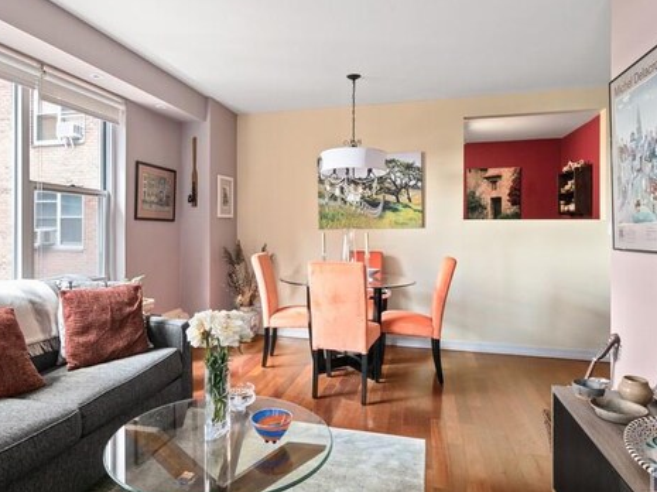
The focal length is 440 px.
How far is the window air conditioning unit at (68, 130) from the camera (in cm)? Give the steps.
Edge pixels: (56, 130), (84, 130)
True size ≈ 21.0 cm
Size in pixels = 84 − 56 = 28 px
Distance from the camera = focal length × true size / size in pixels = 440 × 21.0 / 28 = 330.0 cm
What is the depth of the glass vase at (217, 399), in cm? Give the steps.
Edge pixels: (217, 346), (217, 439)
True size ≈ 34.1 cm
Size in pixels = 439 − 346 = 93 px
Distance from the camera = focal length × true size / size in pixels = 440 × 34.1 / 93 = 161.3 cm
